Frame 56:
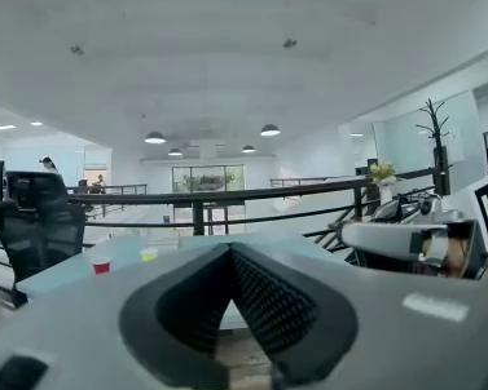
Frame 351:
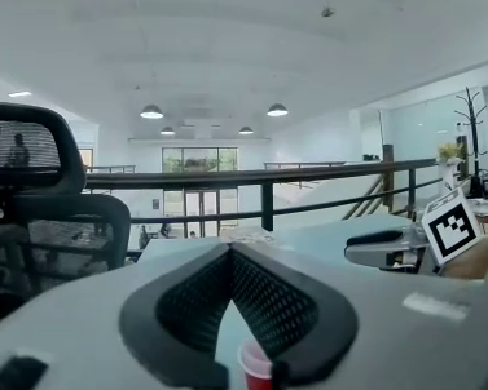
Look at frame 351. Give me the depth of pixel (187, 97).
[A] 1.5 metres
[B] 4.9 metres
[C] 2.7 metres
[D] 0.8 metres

B

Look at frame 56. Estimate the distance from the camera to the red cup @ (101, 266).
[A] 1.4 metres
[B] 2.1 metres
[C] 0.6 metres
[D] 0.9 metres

C

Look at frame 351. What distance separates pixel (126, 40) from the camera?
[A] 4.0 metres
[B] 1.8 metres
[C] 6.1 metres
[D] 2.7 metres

D

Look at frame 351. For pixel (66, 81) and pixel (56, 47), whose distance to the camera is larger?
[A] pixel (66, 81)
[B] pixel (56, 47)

A

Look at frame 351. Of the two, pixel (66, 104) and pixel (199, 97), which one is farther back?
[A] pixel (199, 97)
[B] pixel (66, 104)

A

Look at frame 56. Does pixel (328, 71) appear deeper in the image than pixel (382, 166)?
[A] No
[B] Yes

B

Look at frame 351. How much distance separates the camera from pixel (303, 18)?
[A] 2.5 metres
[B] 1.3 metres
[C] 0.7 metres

A

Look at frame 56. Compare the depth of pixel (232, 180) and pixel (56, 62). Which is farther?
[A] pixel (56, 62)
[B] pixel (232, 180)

B

